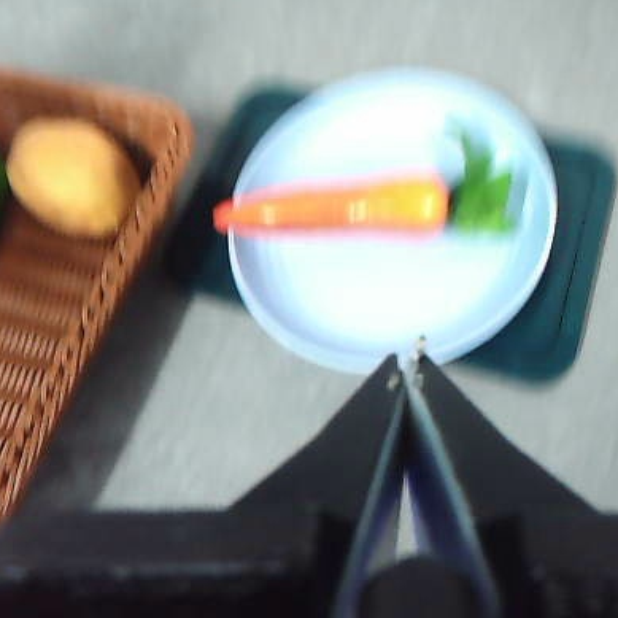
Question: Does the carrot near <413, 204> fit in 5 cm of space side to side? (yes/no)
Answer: yes

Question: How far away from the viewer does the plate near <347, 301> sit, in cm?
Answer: 43.6

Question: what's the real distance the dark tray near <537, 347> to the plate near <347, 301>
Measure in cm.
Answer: 11.7

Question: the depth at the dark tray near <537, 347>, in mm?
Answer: 410

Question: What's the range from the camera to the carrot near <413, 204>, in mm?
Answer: 413

